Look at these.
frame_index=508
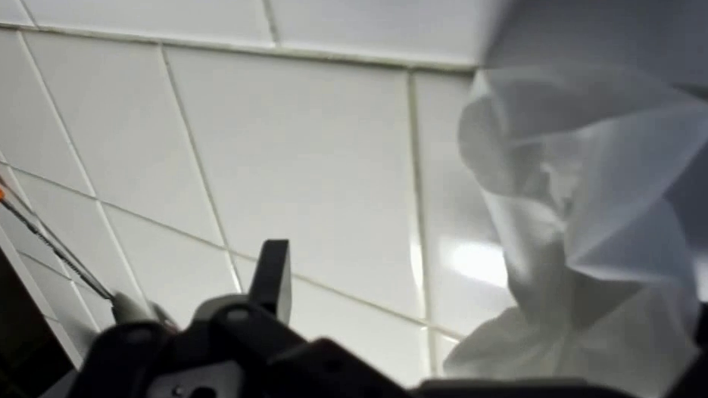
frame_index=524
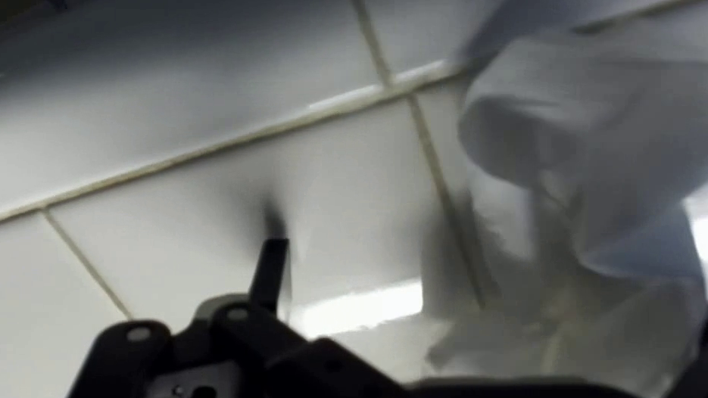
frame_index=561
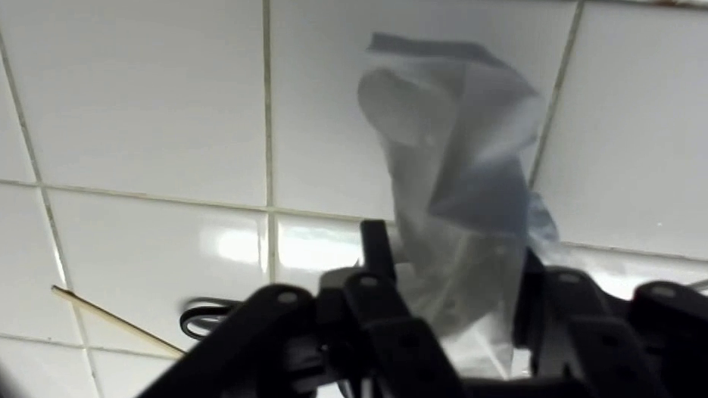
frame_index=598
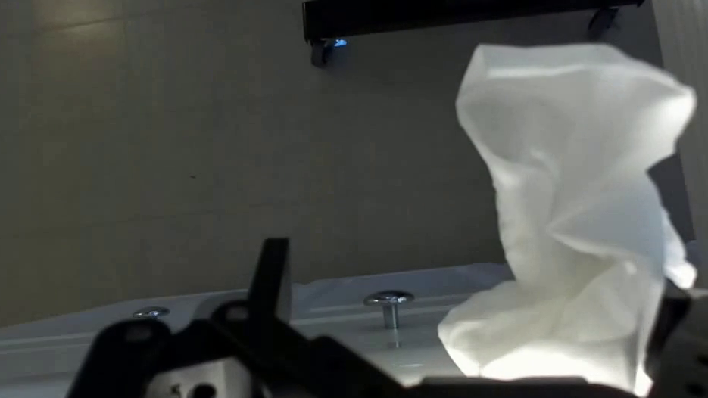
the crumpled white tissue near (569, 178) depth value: 14.6 cm.
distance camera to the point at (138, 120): 121.2 cm.
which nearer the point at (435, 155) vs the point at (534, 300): The point at (534, 300).
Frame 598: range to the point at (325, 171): 116.2 cm.
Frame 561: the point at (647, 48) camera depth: 19.8 cm.
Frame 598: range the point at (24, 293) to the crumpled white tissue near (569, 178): 129.6 cm.
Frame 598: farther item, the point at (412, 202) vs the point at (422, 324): The point at (412, 202).
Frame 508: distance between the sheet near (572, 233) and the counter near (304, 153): 10.0 cm.
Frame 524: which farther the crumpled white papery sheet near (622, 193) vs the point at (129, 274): The point at (129, 274).
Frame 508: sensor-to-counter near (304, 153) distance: 20.1 cm.
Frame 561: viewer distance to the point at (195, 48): 21.5 cm.
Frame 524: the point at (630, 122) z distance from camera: 12.6 cm.
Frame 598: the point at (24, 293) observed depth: 117.4 cm.
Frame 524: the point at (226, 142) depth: 14.1 cm.
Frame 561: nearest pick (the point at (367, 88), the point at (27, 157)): The point at (367, 88).
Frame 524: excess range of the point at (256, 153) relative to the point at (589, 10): 2.7 cm.
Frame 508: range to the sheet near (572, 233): 13.4 cm.
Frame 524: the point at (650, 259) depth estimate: 13.4 cm.
